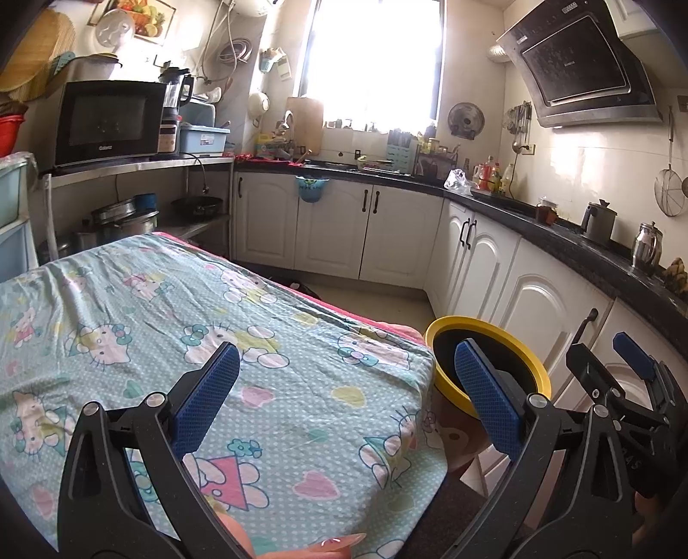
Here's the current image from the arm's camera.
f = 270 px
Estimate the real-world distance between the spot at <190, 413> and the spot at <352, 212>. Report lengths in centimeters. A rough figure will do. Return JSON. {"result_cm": 149}
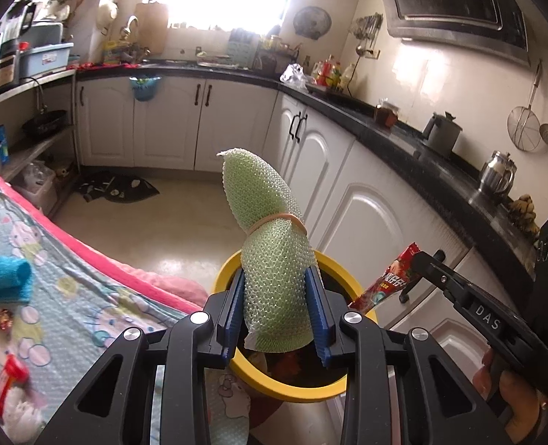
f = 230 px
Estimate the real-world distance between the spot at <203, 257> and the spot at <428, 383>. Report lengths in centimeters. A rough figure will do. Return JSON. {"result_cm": 102}
